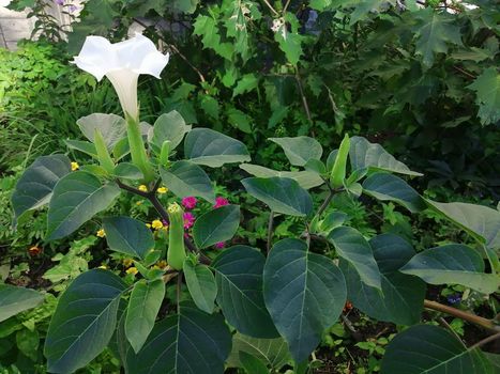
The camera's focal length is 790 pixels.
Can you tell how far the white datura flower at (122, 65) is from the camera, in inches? 37.5 inches.
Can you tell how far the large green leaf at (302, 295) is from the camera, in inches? 34.4 inches.
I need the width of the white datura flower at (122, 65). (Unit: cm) Somewhere near 9.9 centimetres.
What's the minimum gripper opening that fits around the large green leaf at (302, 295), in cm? Just about 9.0 centimetres.
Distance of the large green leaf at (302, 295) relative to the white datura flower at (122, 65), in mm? It comes to 349 millimetres.
